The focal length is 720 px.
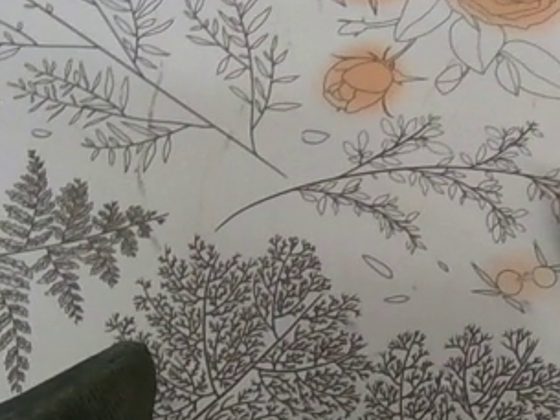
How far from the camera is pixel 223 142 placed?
0.195 m

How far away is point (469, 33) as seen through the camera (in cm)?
20.0

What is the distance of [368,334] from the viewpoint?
173 mm

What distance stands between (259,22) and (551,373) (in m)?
0.123

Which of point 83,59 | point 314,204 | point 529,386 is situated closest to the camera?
point 529,386

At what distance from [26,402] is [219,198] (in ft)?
0.283

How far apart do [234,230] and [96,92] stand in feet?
0.180

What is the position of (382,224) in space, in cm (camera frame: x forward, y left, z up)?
(18.3, -2.6, -0.4)

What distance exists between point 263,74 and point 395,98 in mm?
37

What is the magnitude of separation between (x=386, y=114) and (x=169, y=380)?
0.089 metres

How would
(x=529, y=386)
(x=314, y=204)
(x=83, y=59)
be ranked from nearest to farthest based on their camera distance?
(x=529, y=386)
(x=314, y=204)
(x=83, y=59)

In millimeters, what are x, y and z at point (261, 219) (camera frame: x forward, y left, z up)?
(186, 4, -3)

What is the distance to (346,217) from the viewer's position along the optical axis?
0.606ft

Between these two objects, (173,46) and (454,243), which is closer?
(454,243)

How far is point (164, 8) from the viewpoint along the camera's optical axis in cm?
21.1

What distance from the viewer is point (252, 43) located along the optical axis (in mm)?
205

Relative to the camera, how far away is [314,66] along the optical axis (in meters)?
0.200

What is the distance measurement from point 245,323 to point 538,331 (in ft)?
0.238

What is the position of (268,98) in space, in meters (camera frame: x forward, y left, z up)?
(0.198, 0.002, 0.030)

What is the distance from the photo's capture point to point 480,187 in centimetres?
18.4

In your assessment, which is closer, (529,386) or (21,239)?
(529,386)

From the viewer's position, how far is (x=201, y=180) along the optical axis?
19.1 cm
